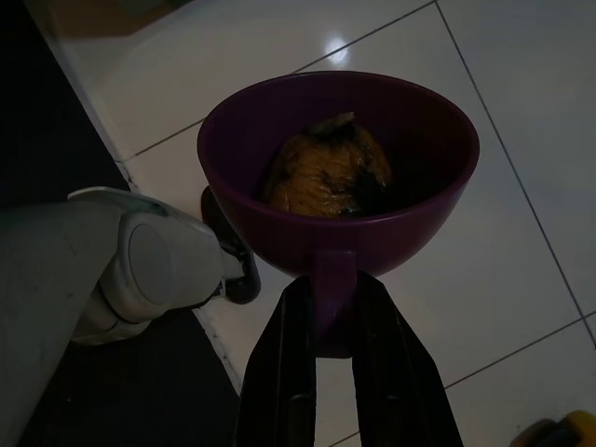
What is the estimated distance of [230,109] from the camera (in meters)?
0.136

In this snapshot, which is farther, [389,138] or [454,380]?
[454,380]

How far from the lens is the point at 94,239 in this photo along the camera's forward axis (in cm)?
20.0

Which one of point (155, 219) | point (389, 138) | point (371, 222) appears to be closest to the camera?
point (371, 222)

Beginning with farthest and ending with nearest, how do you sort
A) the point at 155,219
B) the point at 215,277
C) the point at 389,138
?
the point at 215,277 > the point at 155,219 > the point at 389,138

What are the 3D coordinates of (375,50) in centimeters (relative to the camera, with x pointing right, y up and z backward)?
(12.7, 26.1, -57.4)

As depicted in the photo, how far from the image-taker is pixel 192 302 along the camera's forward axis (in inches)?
12.97

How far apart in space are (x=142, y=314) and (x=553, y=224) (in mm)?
636

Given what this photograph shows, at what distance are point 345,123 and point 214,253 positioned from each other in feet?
0.830

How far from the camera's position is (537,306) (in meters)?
0.611

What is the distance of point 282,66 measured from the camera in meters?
0.573

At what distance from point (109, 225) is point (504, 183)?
0.595 metres

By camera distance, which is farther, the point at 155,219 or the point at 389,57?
the point at 389,57

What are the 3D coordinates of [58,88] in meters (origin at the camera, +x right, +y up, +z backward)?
(-0.362, 0.198, -0.566)

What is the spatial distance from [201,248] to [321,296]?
264 millimetres

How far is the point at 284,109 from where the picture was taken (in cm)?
15.8

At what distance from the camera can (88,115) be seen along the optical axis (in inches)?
22.66

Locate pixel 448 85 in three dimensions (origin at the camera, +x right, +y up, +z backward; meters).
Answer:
(0.243, 0.210, -0.581)

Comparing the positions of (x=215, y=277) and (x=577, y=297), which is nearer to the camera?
(x=215, y=277)

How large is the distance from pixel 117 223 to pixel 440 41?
556mm

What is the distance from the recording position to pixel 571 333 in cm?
60.9

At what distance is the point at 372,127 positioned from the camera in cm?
16.1

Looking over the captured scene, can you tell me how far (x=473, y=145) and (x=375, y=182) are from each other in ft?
0.145
